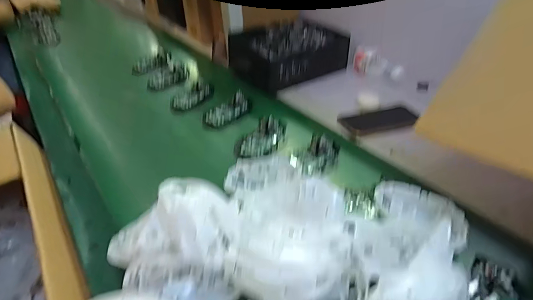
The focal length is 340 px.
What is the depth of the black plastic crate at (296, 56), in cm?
83.9
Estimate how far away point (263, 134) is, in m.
0.59
